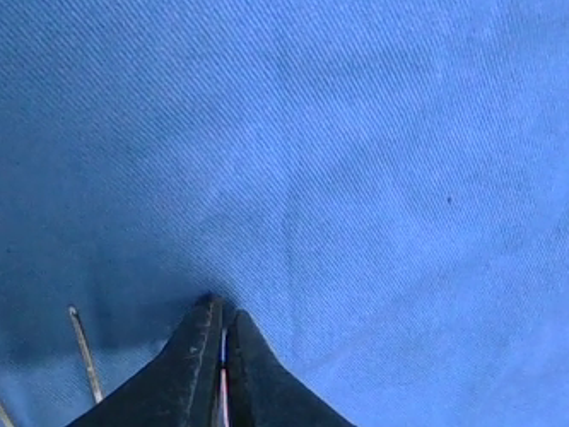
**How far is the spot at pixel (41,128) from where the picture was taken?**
Close to 10.2 cm.

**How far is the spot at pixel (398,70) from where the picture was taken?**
Estimated at 12.2 cm.

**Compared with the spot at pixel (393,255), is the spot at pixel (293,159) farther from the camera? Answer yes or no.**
No

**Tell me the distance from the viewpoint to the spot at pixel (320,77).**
I'd estimate 11.7 cm.

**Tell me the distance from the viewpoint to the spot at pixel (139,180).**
Depth: 11.5 cm.

